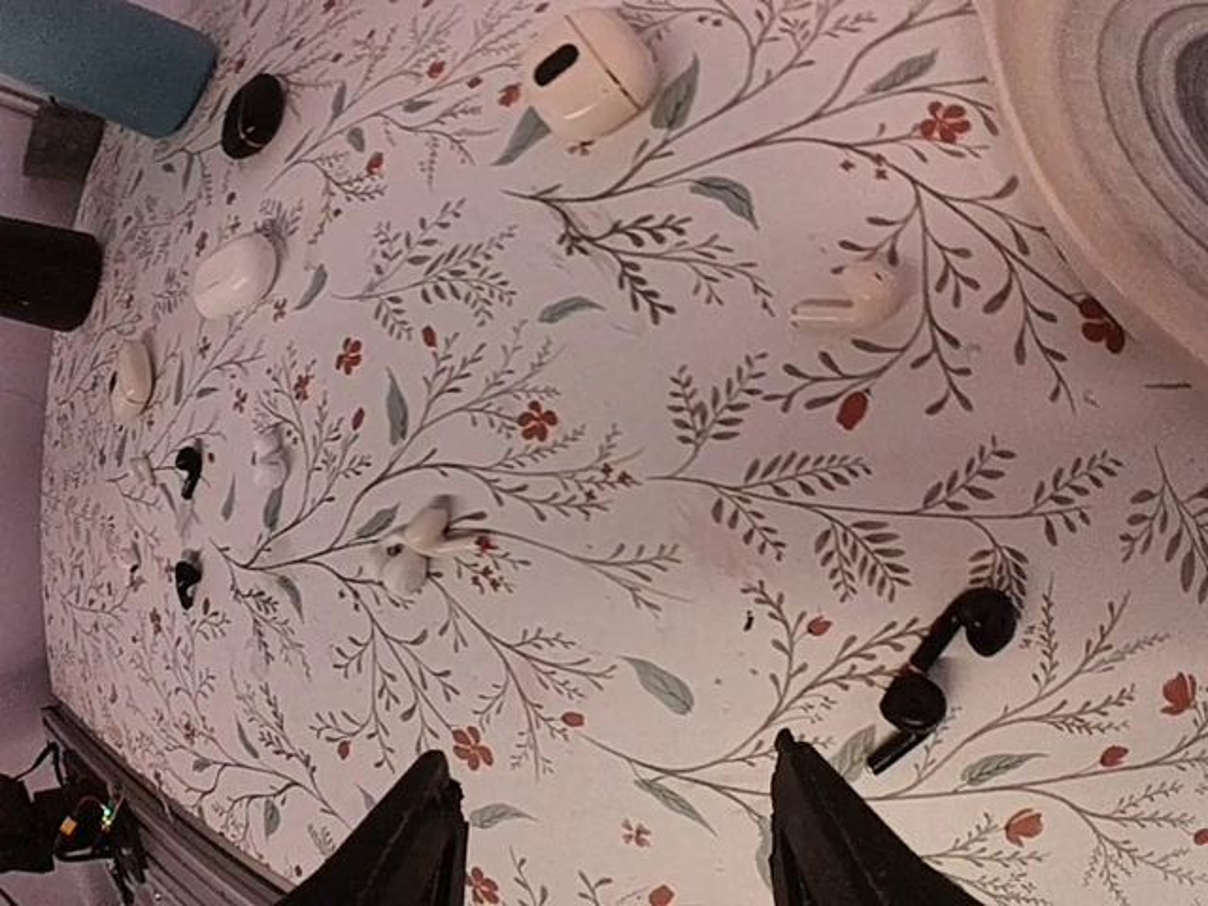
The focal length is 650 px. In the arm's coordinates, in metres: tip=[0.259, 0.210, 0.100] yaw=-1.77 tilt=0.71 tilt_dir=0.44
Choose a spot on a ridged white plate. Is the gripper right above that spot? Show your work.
Ridged white plate: pixel (1114, 114)
Spot straight below the gripper: (759, 662)
Offset right in the picture ≈ 0.122 m
Offset up in the picture ≈ 0.147 m
Picture right, in the arm's axes = (cos(yaw), sin(yaw)) = (cos(-1.77), sin(-1.77)) = (-0.198, -0.980)
Picture up, in the arm's axes = (-sin(yaw), cos(yaw)) = (0.980, -0.198)
Move = offset right · picture right + offset up · picture up = 0.122 · (-0.198, -0.980) + 0.147 · (0.980, -0.198) = (0.120, -0.149) m
Goal = tip + move = (0.259, 0.210) + (0.120, -0.149) = (0.379, 0.061) m
Length of the move = √(0.120² + (-0.149)²) = 0.191 m
Lined up (within 0.02 m)? 0.191 ≥ 0.02, so no
